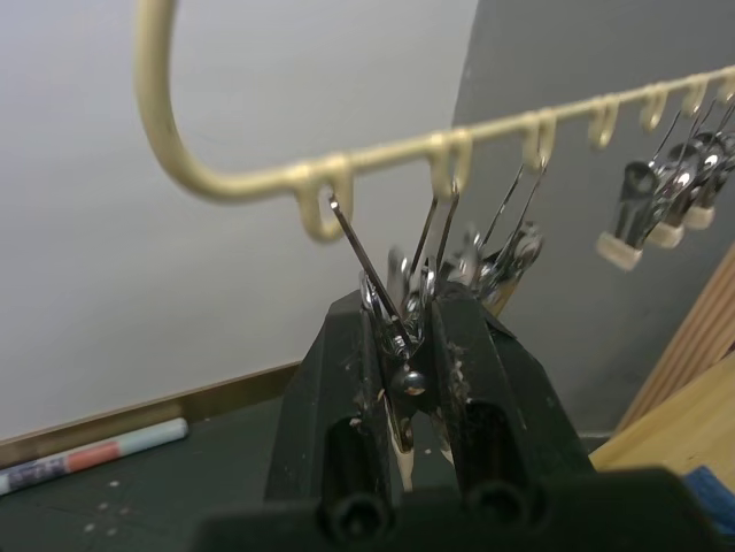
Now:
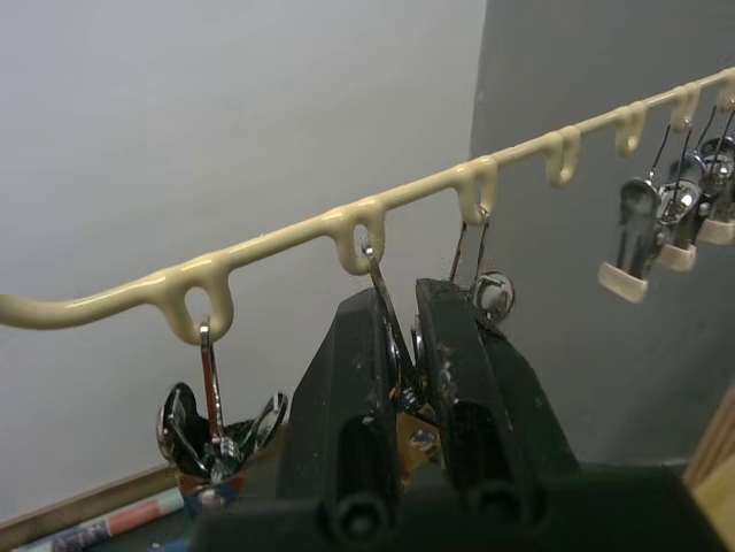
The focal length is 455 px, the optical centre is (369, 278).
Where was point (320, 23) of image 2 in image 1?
out of view
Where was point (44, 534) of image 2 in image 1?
[1, 466]
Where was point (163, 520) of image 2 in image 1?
[123, 460]
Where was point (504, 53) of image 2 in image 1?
[497, 33]
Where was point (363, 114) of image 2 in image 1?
[353, 77]
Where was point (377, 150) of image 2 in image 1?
[363, 115]
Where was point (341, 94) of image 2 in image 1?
[334, 55]
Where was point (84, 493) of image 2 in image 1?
[43, 430]
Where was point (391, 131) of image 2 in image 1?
[379, 98]
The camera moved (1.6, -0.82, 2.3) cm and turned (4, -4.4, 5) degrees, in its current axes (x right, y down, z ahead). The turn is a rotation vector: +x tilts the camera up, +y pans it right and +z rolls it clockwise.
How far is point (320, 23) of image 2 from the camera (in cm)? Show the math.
Same point in image 1: out of view, so can't triangulate
Depth by eye ≈ 66.8 cm
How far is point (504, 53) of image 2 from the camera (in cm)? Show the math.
Same point in image 1: (497, 33)
Lens distortion: small
Corrected for the turn = (497, 33) rotated by (-4, 4.4, -5) degrees = (510, 56)
Parallax in x = 510 - 504 = 6 px, too small to triangulate
Depth by eye ≈ 81.6 cm
